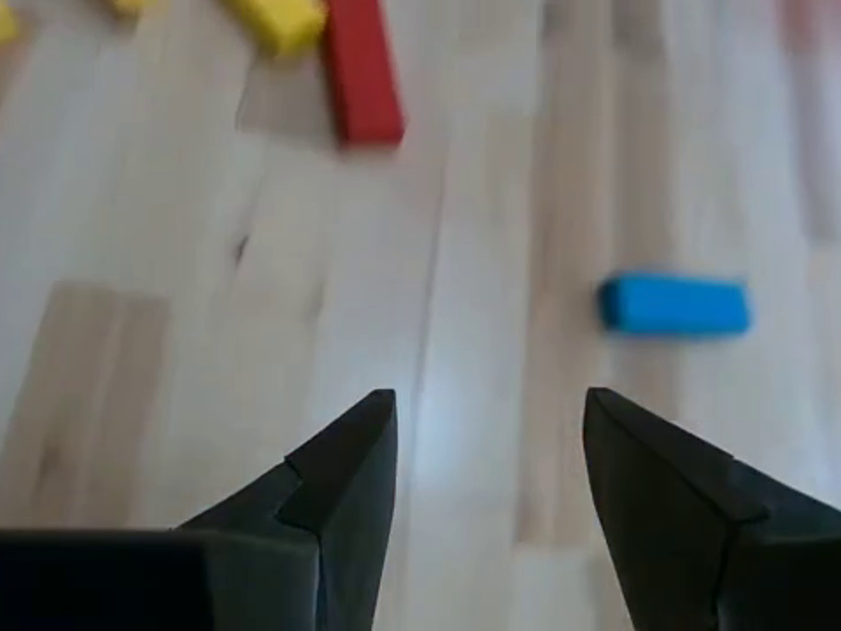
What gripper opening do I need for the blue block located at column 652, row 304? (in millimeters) ~27mm
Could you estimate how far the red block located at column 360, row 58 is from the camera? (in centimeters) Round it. ~24cm
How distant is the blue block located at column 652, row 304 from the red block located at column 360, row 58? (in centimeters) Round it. ~17cm
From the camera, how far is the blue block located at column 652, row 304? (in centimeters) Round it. ~26cm
